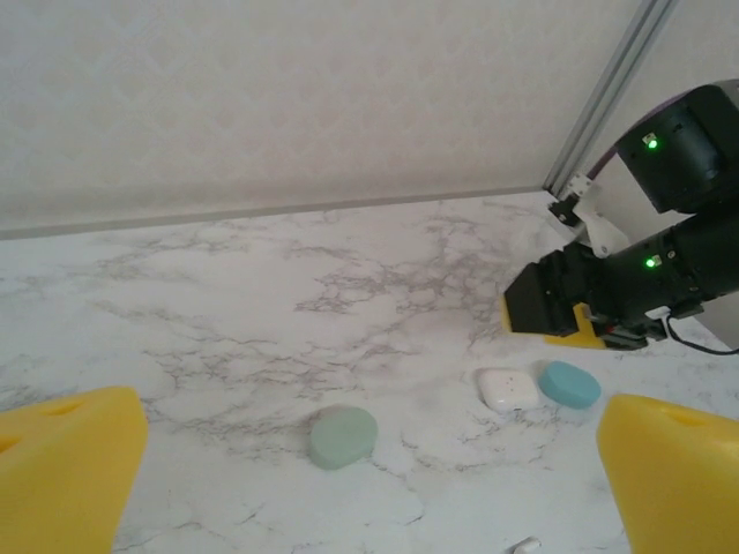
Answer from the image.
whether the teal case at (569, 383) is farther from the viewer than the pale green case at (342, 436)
yes

